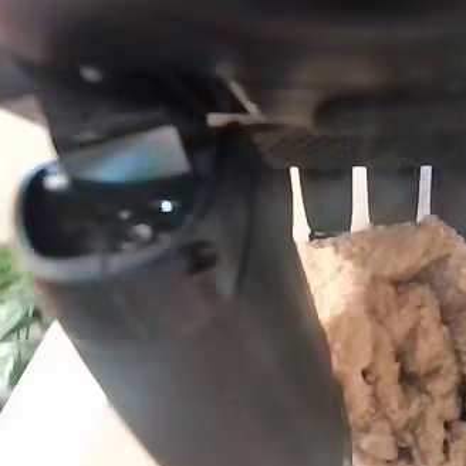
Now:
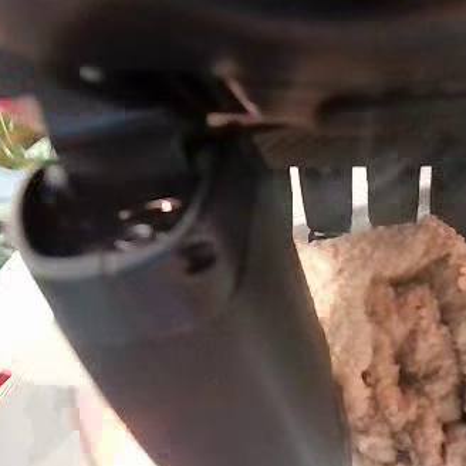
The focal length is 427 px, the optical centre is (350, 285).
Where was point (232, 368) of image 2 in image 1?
on the gripper
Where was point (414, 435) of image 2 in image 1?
moved
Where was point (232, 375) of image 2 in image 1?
on the gripper
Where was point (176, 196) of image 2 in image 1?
on the gripper
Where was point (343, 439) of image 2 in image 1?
on the gripper
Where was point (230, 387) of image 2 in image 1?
on the gripper
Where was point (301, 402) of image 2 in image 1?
on the gripper
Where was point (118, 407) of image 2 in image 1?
on the gripper
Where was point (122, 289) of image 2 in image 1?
on the gripper
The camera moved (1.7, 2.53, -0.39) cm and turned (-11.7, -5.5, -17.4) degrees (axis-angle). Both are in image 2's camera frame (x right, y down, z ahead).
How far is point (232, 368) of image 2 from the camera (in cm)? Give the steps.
In image 1: it moves with the camera, so can't triangulate
Estimated depth ~ 6.1 cm
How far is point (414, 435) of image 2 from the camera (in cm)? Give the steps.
In image 1: it moved, so can't triangulate
Estimated depth ~ 8.6 cm
